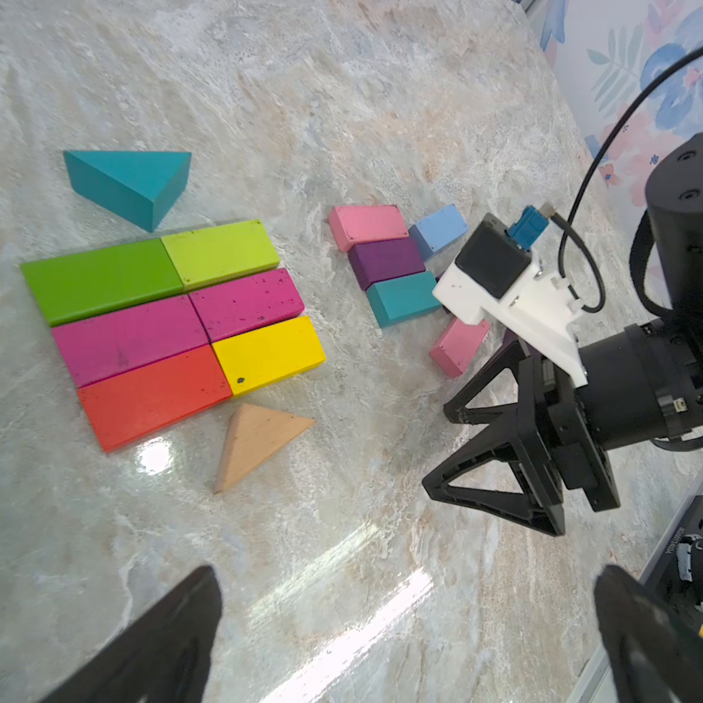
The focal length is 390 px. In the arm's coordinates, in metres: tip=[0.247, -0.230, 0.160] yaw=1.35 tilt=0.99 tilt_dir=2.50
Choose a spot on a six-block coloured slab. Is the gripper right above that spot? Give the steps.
Six-block coloured slab: at (139, 401)
Going straight down, the gripper lands at: (263, 557)
Gap right in the picture ≈ -0.071 m
Gap up in the picture ≈ 0.065 m
Picture right, in the arm's axes = (cos(yaw), sin(yaw)) = (cos(1.35), sin(1.35)) = (0.219, 0.976)
Picture up, in the arm's axes = (-sin(yaw), cos(yaw)) = (-0.976, 0.219)
Move = gap right * picture right + gap up * picture up = -0.071 * (0.219, 0.976) + 0.065 * (-0.976, 0.219) = (-0.079, -0.055) m
New position = tip + move = (0.247, -0.230) + (-0.079, -0.055) = (0.168, -0.285) m
Distance to move = sqrt((-0.079)^2 + (-0.055)^2) = 0.096 m
Lined up (within 0.02 m)? 0.096 >= 0.02, so no
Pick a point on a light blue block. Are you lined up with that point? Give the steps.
Light blue block: at (132, 181)
Going straight down, the gripper lands at: (263, 557)
Gap right in the picture ≈ -0.097 m
Gap up in the picture ≈ 0.167 m
Picture right, in the arm's axes = (cos(yaw), sin(yaw)) = (cos(1.35), sin(1.35)) = (0.219, 0.976)
Picture up, in the arm's axes = (-sin(yaw), cos(yaw)) = (-0.976, 0.219)
Move = gap right * picture right + gap up * picture up = -0.097 * (0.219, 0.976) + 0.167 * (-0.976, 0.219) = (-0.184, -0.058) m
New position = tip + move = (0.247, -0.230) + (-0.184, -0.058) = (0.063, -0.288) m
Distance to move = sqrt((-0.184)^2 + (-0.058)^2) = 0.193 m
Lined up (within 0.02 m)? 0.193 >= 0.02, so no
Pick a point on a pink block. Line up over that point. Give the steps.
Pink block: at (112, 343)
Going straight down, the gripper lands at: (263, 557)
Gap right in the picture ≈ -0.088 m
Gap up in the picture ≈ 0.090 m
Picture right, in the arm's axes = (cos(yaw), sin(yaw)) = (cos(1.35), sin(1.35)) = (0.219, 0.976)
Picture up, in the arm's axes = (-sin(yaw), cos(yaw)) = (-0.976, 0.219)
Move = gap right * picture right + gap up * picture up = -0.088 * (0.219, 0.976) + 0.090 * (-0.976, 0.219) = (-0.107, -0.066) m
New position = tip + move = (0.247, -0.230) + (-0.107, -0.066) = (0.140, -0.296) m
Distance to move = sqrt((-0.107)^2 + (-0.066)^2) = 0.126 m
Lined up to begin with (within 0.02 m)? 0.126 >= 0.02, so no
